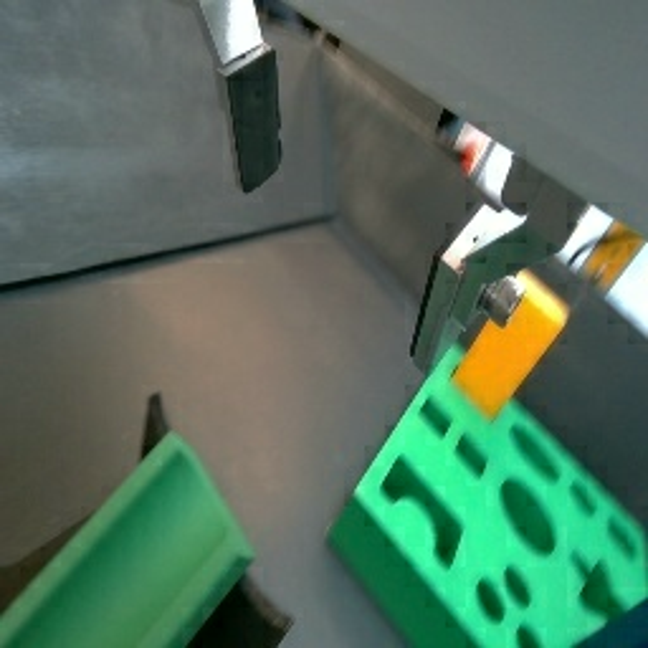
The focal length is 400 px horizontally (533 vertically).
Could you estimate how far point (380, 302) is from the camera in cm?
53.8

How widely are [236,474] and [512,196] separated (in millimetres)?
257

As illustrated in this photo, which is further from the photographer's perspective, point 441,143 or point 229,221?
point 441,143

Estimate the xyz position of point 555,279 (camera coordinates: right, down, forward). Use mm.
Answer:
(291, -41, 477)

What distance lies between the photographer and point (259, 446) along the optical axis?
1.073 feet

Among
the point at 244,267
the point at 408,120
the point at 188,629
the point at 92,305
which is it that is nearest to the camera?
the point at 188,629

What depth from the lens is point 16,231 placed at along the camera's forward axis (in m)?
0.31

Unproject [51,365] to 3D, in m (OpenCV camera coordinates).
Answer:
(-0.198, 0.023, 0.293)

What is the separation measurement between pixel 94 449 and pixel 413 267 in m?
0.45

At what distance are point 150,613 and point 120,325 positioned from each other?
8.27 inches

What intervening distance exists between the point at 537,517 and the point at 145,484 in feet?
1.09

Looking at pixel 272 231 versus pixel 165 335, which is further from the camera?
pixel 272 231

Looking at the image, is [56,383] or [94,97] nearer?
[56,383]

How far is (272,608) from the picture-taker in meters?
0.19

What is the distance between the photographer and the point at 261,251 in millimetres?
493

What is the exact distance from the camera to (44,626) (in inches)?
6.94

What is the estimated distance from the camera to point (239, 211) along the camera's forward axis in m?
0.48

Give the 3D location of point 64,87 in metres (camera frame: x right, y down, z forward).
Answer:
(-0.224, -0.158, 0.347)

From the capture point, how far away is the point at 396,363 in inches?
18.59

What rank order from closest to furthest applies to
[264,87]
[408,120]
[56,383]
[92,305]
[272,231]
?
[264,87] < [56,383] < [92,305] < [272,231] < [408,120]

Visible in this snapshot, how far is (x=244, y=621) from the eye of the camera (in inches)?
7.92

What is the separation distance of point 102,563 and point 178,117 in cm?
35.7

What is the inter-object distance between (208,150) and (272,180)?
9.8 centimetres
